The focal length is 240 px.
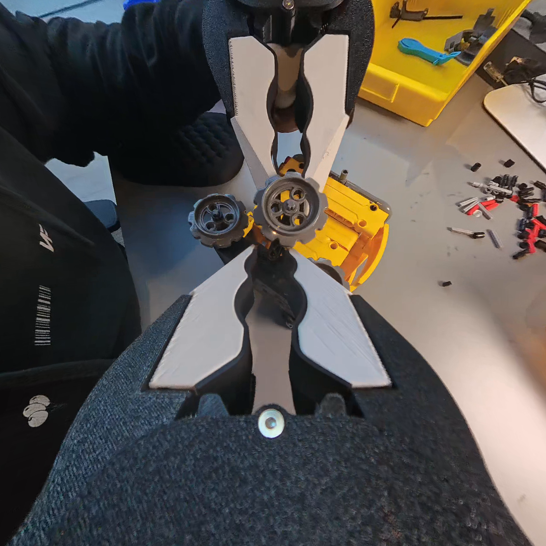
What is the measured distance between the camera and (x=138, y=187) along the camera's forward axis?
340mm

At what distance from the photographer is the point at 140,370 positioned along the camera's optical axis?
0.219ft

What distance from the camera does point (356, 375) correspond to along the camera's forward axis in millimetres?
66

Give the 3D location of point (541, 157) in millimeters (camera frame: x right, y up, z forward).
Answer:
(344, 146, 297)

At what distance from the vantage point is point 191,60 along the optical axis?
216 millimetres

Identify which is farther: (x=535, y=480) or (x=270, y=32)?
(x=535, y=480)

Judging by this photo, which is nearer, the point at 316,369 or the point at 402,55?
the point at 316,369

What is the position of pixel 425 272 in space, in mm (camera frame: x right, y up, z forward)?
(173, 0, 265)

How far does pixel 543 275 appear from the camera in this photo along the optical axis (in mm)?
253

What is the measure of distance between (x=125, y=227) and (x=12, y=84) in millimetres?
157

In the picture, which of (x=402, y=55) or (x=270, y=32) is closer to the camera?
(x=270, y=32)

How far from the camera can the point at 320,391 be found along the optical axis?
71 millimetres

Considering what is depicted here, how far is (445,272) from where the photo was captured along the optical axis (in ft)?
0.864

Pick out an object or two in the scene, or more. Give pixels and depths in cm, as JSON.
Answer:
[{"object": "toothed grey wheel", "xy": [288, 209], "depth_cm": 12.3}]

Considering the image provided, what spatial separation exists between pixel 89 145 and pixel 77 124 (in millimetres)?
30

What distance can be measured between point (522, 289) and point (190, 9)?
1.372 ft

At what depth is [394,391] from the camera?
0.062 metres

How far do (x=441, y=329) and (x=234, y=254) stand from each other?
22.8 centimetres
